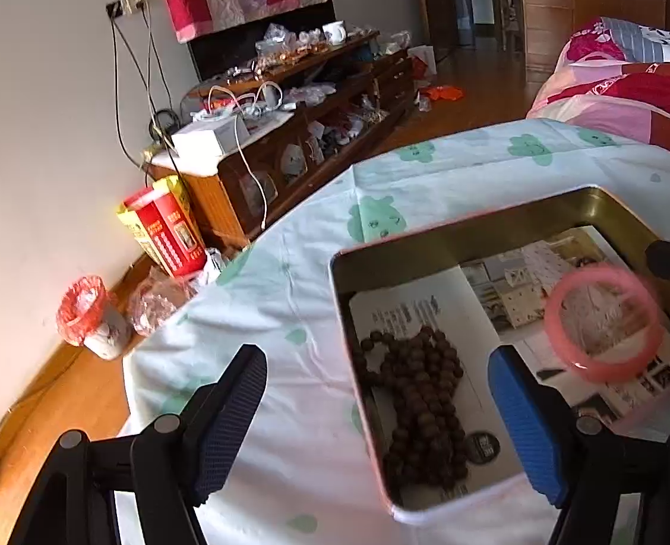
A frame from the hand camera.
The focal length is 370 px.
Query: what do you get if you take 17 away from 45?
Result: 28
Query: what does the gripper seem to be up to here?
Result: probably picking something from the tin
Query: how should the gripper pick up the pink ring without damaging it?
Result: gently, by the rim
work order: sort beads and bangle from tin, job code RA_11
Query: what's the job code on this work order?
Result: the job code is RA_11.
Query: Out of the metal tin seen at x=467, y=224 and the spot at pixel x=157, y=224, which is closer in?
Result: the metal tin seen at x=467, y=224
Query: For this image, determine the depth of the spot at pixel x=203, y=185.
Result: 1135 mm
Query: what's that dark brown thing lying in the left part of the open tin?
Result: it's a bunched-up string of brown beads.
